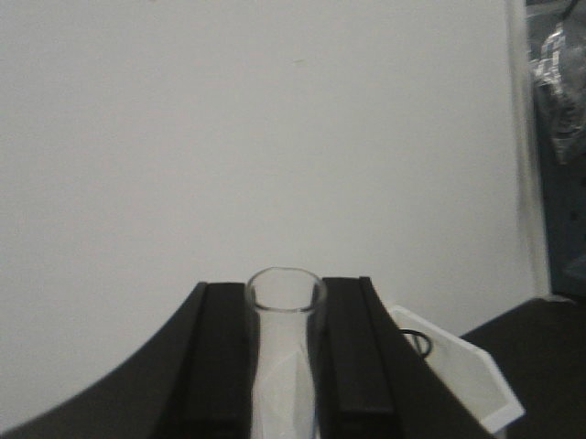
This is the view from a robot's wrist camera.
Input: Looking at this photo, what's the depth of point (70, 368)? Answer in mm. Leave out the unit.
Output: 566
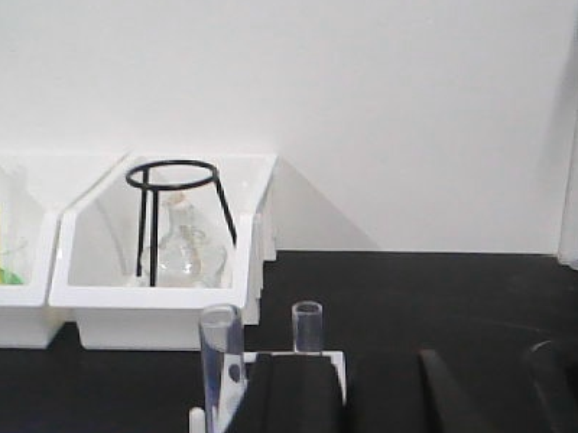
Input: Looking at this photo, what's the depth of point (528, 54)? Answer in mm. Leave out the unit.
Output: 707
